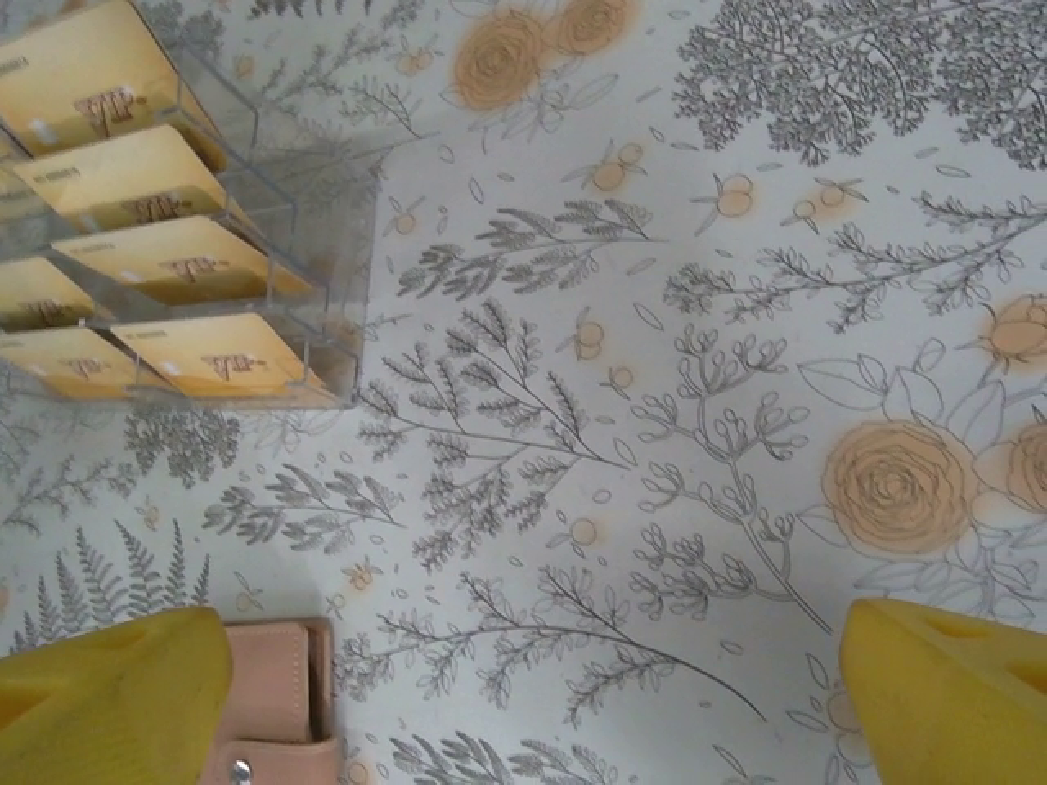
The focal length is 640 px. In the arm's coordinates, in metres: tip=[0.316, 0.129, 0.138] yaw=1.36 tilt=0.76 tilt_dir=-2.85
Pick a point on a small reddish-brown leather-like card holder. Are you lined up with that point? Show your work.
Small reddish-brown leather-like card holder: pixel (274, 740)
Going straight down, the gripper lands at: (694, 575)
Gap right in the image ≈ -0.157 m
Gap up in the image ≈ -0.062 m
Image right, in the arm's axes = (cos(yaw), sin(yaw)) = (cos(1.36), sin(1.36)) = (0.209, 0.978)
Image up, in the arm's axes = (-sin(yaw), cos(yaw)) = (-0.978, 0.209)
Move = gap right · image right + gap up · image up = -0.157 · (0.209, 0.978) + (-0.062) · (-0.978, 0.209) = (0.028, -0.167) m
Target = tip + move = (0.316, 0.129) + (0.028, -0.167) = (0.344, -0.038) m
Distance to move = √(0.028² + (-0.167)²) = 0.169 m
Lined up (within 0.02 m)? 0.169 ≥ 0.02, so no
